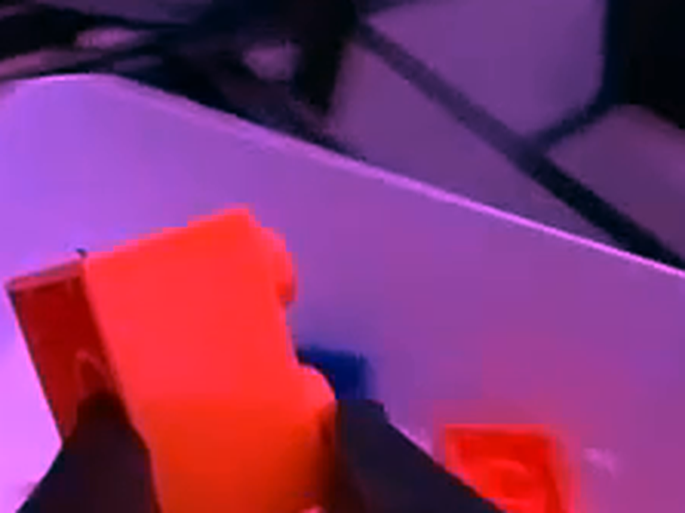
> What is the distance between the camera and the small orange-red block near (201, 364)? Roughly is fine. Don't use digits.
ten centimetres
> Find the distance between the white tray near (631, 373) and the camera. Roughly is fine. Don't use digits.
twenty-six centimetres
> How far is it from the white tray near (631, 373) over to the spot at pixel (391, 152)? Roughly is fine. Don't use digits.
one hundred fifty-eight centimetres
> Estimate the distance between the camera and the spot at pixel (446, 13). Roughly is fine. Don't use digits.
two hundred twenty-two centimetres
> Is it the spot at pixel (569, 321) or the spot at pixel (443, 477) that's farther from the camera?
the spot at pixel (569, 321)
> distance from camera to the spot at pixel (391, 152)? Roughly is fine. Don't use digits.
one hundred eighty-two centimetres
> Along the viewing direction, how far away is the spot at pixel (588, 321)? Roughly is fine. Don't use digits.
twenty-five centimetres
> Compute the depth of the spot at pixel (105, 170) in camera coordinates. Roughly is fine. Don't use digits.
twenty-seven centimetres
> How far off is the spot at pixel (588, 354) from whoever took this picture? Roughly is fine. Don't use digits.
twenty-six centimetres
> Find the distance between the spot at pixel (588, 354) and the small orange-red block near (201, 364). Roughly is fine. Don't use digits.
eighteen centimetres
